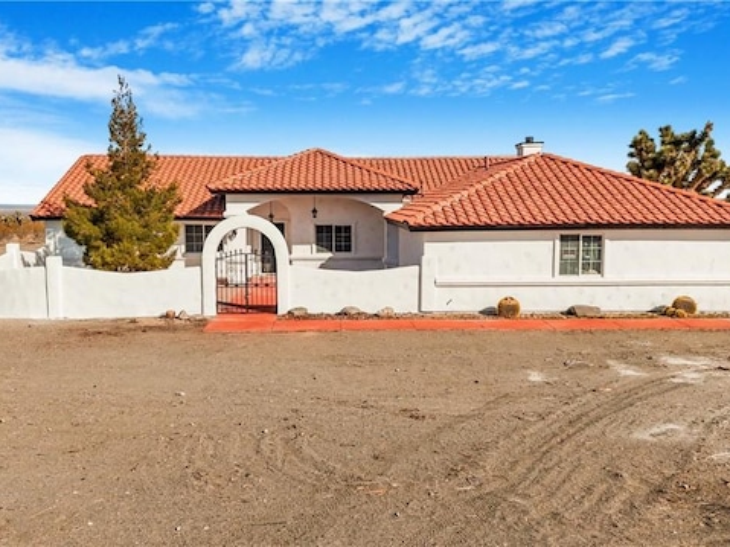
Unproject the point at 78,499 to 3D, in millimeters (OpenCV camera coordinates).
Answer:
(-2960, 2330, 6509)

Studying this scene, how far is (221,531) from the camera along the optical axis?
5.87 meters

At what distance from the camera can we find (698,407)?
32.0ft

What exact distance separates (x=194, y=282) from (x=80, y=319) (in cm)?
316

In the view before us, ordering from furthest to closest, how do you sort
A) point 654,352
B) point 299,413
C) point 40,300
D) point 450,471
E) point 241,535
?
point 40,300
point 654,352
point 299,413
point 450,471
point 241,535

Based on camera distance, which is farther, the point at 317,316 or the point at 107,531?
the point at 317,316

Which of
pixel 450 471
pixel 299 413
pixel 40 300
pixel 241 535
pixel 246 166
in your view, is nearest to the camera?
pixel 241 535

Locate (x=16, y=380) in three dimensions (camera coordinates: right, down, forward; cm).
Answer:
(-622, 190, 1123)

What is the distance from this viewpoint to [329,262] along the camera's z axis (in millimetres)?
23227

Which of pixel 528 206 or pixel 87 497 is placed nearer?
pixel 87 497

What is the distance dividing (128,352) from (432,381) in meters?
6.56

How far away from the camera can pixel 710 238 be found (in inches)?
705

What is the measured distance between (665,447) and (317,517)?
4.71 metres

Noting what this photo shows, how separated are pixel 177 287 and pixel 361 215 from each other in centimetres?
816

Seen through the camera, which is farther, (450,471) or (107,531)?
(450,471)

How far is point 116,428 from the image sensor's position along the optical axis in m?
8.69

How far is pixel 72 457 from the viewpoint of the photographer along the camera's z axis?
25.0ft

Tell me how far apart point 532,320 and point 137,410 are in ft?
35.9

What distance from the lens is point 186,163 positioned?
27.4 metres

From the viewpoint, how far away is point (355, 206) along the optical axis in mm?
23233

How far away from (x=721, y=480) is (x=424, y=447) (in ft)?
11.1

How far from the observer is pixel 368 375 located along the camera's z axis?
38.3ft

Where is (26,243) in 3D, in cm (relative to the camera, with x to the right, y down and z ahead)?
(-2694, -242, 5015)
